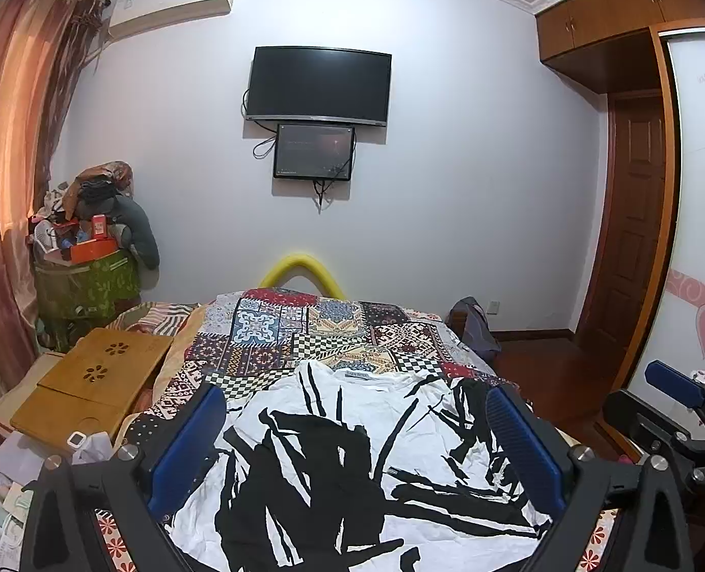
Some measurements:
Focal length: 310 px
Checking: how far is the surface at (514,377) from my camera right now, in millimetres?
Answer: Looks like 1620 millimetres.
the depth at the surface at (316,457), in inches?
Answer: 15.2 inches from the camera.
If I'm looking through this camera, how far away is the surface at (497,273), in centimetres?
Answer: Depth: 190.3 centimetres.
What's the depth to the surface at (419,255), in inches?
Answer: 70.9 inches.
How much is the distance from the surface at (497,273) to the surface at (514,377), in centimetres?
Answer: About 69.0 centimetres, straight-line.
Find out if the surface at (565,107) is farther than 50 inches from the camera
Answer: yes
